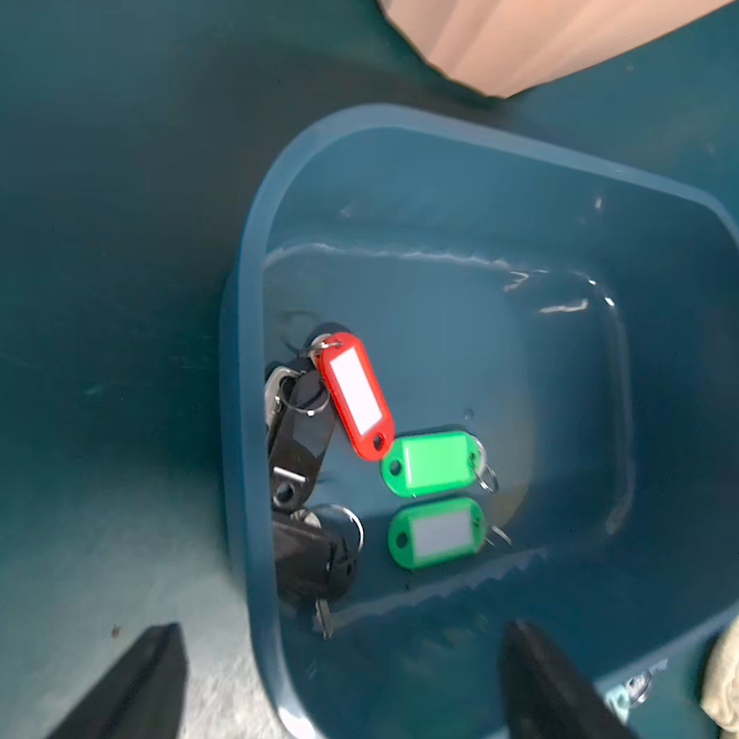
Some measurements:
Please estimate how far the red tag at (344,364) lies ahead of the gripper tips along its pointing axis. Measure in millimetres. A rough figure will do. approx. 87 mm
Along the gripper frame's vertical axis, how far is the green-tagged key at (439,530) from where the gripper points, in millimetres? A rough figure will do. 62 mm down
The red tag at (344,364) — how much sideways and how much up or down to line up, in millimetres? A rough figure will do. 0 mm left and 5 mm up
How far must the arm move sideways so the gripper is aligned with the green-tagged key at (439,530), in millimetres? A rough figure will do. 38 mm right
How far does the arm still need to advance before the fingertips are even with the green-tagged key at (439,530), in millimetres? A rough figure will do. approx. 79 mm
